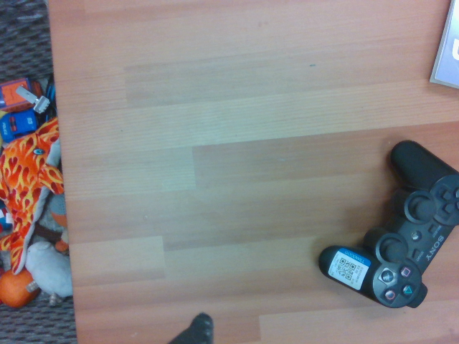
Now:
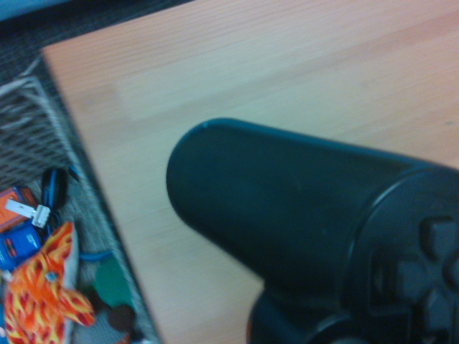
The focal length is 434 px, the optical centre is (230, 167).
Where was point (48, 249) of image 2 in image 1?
[40, 131]
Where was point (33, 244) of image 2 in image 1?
[31, 126]
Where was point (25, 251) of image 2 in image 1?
[23, 130]
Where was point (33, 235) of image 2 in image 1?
[32, 119]
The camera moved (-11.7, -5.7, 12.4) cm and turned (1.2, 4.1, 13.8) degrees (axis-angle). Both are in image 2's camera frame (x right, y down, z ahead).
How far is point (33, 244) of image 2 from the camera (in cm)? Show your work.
Same point in image 1: (31, 126)
Lens distortion: small
With the camera's turn undone = (31, 126) rotated by (-1.2, -4.1, -13.8) degrees = (-11, 188)
Shift in y = 188 − 244 = -56 px
Pixels from centre = 188 − 167 = 21 px
Depth = (focal length × move down − pixels from centre × move ahead) / shift = (434 × (-5.7) − 21 × 12.4) / (-56) = (-2473.8 − 260.4) / (-56) = -2734.2 / (-56) = 48.8 cm
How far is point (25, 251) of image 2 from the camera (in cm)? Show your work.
Same point in image 1: (23, 130)
Lens distortion: small
With the camera's turn undone = (23, 130) rotated by (-1.2, -4.1, -13.8) degrees = (-18, 194)
Shift in y = 194 − 251 = -57 px
Pixels from centre = 194 − 167 = 27 px
Depth = (focal length × move down − pixels from centre × move ahead) / shift = (434 × (-5.7) − 27 × 12.4) / (-57) = (-2473.8 − 334.8) / (-57) = -2808.6 / (-57) = 49.3 cm
